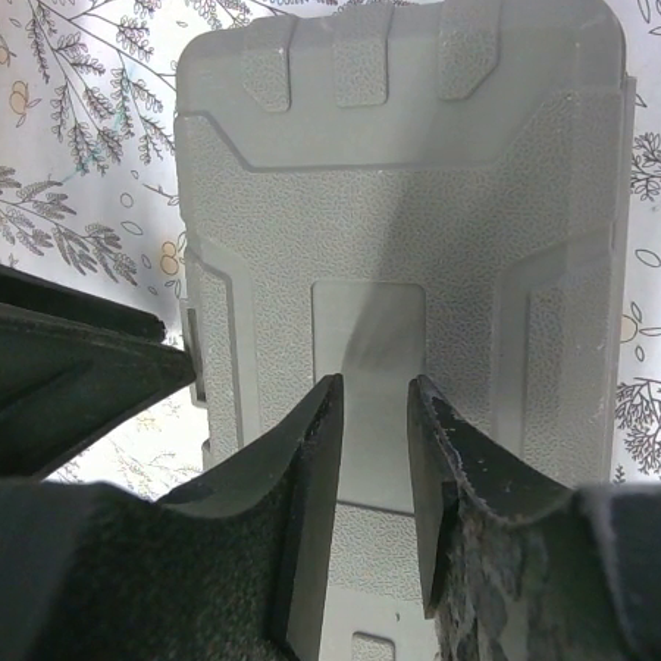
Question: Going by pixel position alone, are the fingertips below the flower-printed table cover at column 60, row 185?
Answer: Yes.

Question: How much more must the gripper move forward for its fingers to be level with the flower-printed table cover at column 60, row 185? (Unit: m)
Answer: Roughly 0.119 m ahead of the tips.

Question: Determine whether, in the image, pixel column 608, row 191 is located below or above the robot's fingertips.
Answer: In the image, pixel column 608, row 191 is above the robot's fingertips.

